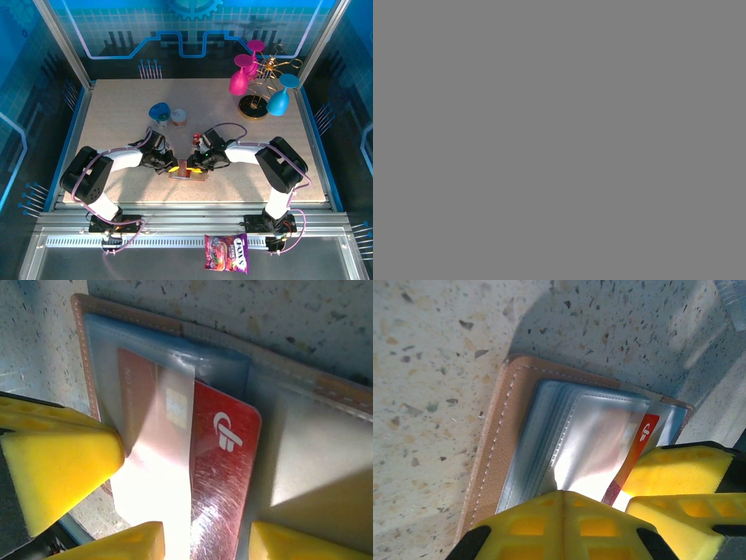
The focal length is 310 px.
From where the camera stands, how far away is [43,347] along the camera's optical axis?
17.7 cm

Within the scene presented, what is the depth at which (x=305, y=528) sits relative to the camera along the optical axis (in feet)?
0.267

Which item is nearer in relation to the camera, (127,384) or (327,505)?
(327,505)

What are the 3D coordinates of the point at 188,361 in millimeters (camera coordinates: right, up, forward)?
(1, 15, 79)

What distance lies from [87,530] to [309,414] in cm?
25.8

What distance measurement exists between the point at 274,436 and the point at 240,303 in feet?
0.112

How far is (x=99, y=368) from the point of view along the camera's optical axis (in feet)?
0.374

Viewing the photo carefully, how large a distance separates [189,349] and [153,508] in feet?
0.233

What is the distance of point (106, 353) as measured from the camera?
10.7cm

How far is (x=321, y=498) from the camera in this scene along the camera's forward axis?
74mm

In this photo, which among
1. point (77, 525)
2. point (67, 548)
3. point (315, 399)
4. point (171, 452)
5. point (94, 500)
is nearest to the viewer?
point (315, 399)

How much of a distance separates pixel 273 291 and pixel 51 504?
9.1 cm

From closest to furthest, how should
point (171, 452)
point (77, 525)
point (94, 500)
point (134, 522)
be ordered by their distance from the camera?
point (171, 452) → point (134, 522) → point (94, 500) → point (77, 525)

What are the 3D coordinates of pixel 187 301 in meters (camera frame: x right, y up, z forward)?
(0.000, 0.033, 0.087)

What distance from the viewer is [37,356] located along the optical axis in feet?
0.621

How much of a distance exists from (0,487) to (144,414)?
0.158 ft

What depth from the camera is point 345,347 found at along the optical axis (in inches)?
2.39

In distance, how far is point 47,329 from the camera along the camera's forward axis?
6.45 inches

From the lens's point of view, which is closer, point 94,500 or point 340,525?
point 340,525

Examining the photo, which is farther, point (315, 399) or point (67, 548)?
point (67, 548)

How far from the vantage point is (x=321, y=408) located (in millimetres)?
66

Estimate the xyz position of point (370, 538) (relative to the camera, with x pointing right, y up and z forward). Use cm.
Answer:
(4.3, -2.8, 6.9)

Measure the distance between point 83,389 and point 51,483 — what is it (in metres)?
0.071
